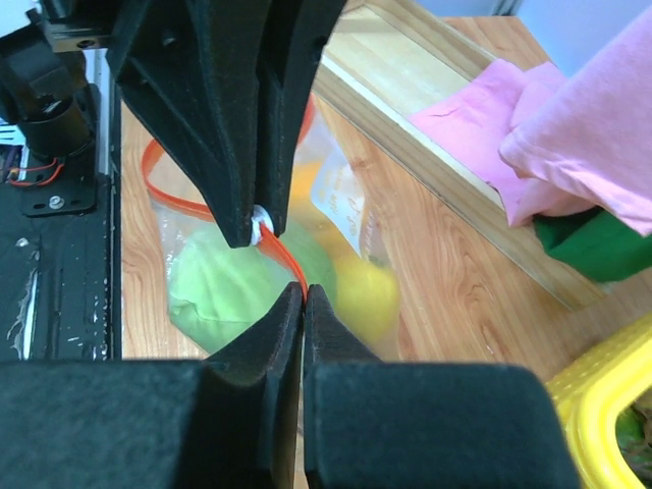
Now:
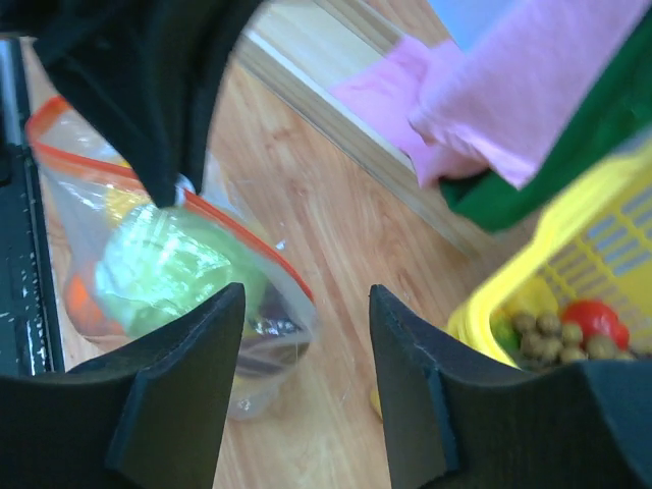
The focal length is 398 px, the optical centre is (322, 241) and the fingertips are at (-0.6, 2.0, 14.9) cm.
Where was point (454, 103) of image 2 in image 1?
[558, 132]
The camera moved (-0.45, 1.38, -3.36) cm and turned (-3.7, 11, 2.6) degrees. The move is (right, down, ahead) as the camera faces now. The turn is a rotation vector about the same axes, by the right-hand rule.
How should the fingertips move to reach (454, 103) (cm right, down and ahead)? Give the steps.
Same point in image 1: (558, 132)
Lens distortion: small
With the camera's turn undone = (558, 132) rotated by (3.7, -11, -2.6) degrees = (462, 106)
Disparity in x = 462 − 454 = 8 px, too small to triangulate
Depth by eye ≈ 31.9 cm
Right of the camera ≈ 10.7 cm
Down from the camera ≈ -11.2 cm
Offset = (right, down, depth) − fingertips = (10.7, -11.2, 31.9) − (-0.6, 2.0, 14.9) = (11.3, -13.2, 17.0) cm
Would the fingertips close on that exact spot? no
